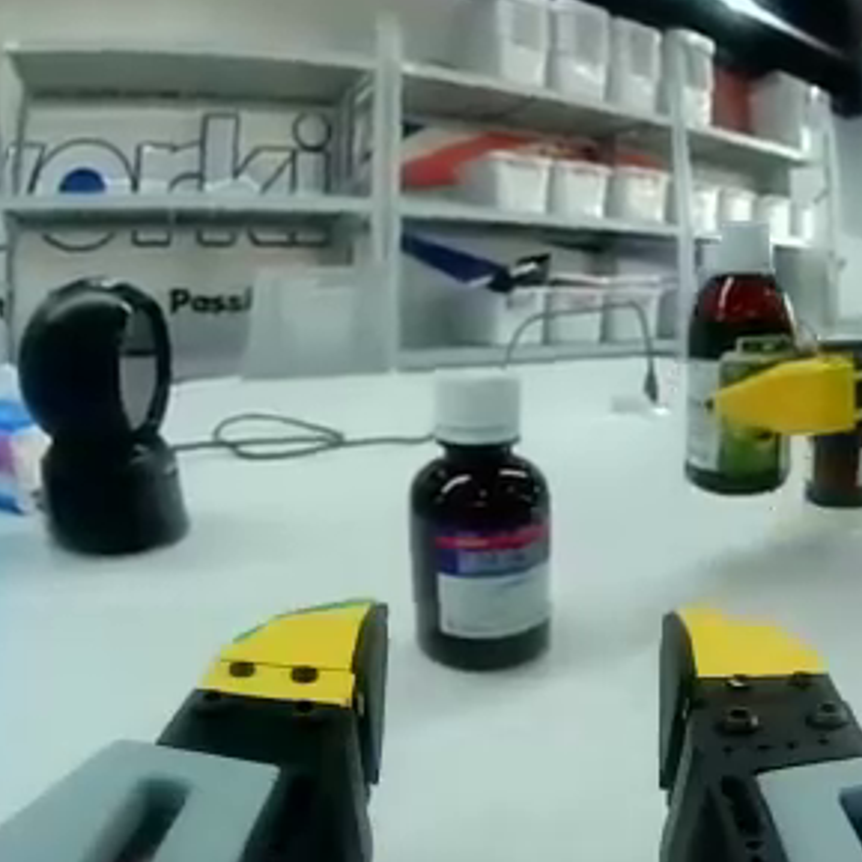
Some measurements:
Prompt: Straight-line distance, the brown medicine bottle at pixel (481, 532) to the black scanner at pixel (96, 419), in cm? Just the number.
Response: 20.1

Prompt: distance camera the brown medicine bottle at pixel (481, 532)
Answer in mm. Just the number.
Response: 189

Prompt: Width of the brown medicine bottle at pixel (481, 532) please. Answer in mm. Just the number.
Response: 45

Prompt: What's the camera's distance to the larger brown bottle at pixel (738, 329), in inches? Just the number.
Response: 9.6

